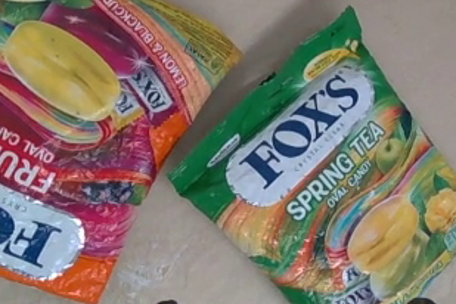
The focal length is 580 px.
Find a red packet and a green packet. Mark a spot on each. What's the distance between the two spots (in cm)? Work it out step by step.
Red packet: pixel (43, 135), depth ≈ 24.9 cm
Green packet: pixel (329, 194), depth ≈ 30.3 cm
Offset across the image ≈ 13.2 cm
Depth offset = 30.3 - 24.9 = 5.4 cm
Straight-line distance = √(offset across the image² + depth offset²) = √(13.2² + 5.4²) = 14.3 cm
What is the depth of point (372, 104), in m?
0.321
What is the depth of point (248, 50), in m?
0.321
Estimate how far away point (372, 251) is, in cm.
31.3
